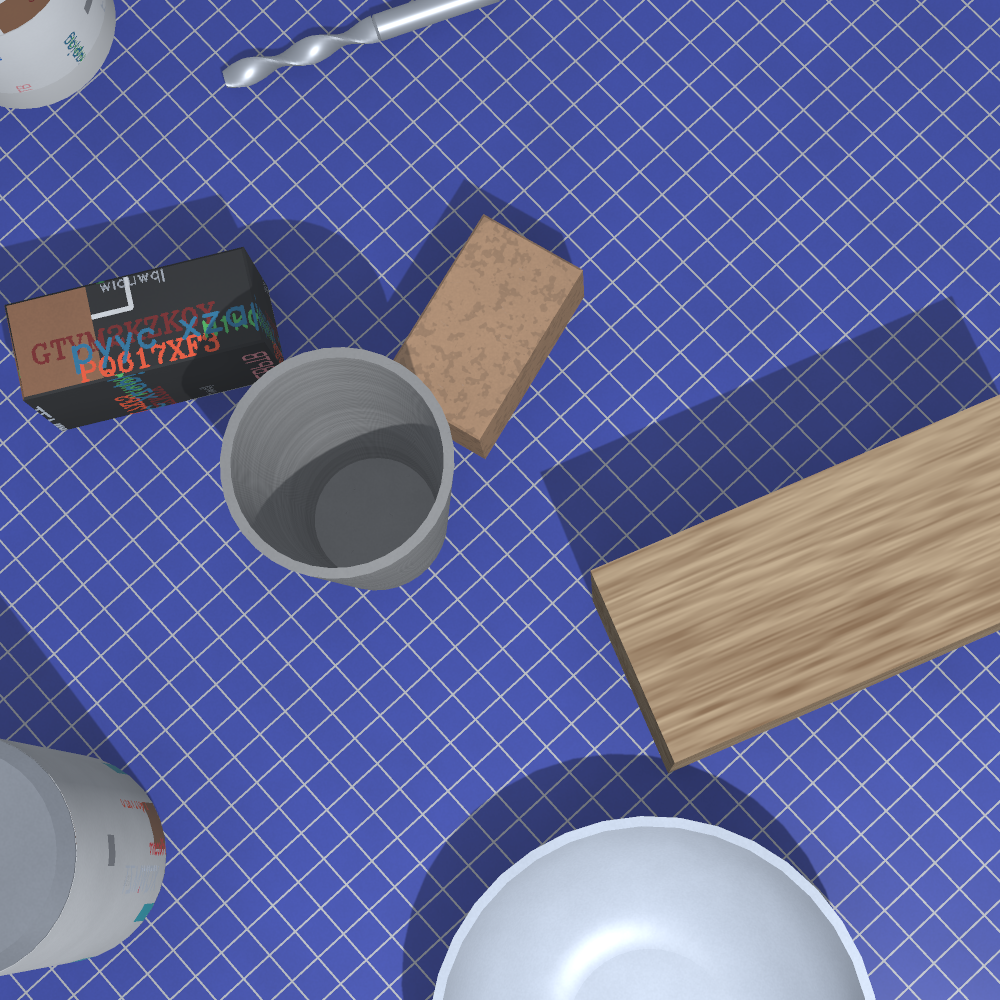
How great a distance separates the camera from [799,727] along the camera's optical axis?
2.176 feet

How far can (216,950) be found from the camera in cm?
66.1

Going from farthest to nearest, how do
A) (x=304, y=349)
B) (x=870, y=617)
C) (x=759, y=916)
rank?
1. (x=304, y=349)
2. (x=759, y=916)
3. (x=870, y=617)

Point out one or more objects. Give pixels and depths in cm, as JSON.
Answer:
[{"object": "box", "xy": [144, 339], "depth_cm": 64.7}]

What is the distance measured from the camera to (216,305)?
64.8 centimetres

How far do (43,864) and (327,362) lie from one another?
0.524 ft

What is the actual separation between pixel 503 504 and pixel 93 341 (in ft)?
0.47

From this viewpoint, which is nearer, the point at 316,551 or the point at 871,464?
the point at 871,464

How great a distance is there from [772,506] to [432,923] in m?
0.18

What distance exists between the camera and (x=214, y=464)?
27.11 inches

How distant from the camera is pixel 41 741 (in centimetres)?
67.6

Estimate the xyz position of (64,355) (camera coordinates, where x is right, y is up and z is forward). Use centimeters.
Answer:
(-13.7, 4.5, 64.8)

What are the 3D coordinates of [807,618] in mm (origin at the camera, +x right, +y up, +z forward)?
(89, -34, 597)

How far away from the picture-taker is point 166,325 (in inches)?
25.50

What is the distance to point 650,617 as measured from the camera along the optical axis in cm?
59.9

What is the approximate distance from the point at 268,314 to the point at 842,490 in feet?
0.66

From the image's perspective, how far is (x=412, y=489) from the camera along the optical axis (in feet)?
2.23

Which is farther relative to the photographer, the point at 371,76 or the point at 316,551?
the point at 371,76
